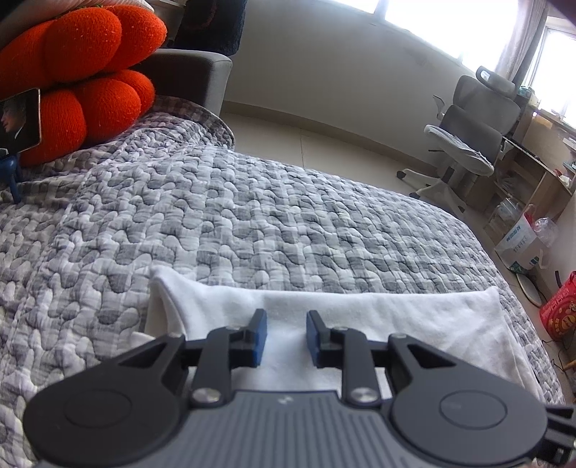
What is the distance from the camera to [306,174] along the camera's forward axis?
38.4 centimetres

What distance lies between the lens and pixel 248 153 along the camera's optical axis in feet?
4.574

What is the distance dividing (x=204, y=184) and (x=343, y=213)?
0.166 m

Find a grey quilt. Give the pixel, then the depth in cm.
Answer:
(252, 216), 26.7 cm

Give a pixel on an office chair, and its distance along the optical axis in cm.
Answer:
(468, 133), 137.1 cm

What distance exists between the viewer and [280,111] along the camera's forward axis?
6.129ft

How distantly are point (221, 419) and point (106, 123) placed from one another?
416 mm

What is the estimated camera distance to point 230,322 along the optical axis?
152 millimetres

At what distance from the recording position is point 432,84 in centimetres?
162.6

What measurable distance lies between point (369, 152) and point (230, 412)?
224.2 cm

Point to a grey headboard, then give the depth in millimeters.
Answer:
(194, 76), 453 millimeters

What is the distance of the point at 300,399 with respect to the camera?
0.059 metres

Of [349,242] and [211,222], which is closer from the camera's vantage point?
[211,222]

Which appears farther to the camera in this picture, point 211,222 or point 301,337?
point 211,222

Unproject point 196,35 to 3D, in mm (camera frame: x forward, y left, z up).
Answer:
(874, 405, 996)

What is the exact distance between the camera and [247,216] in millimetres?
264

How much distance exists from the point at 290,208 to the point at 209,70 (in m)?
0.399

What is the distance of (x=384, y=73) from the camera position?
162.5 cm

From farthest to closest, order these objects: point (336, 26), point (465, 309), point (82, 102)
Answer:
point (336, 26)
point (82, 102)
point (465, 309)

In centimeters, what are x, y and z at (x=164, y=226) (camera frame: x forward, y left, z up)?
(21.5, 10.4, 2.4)

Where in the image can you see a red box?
(562,306)
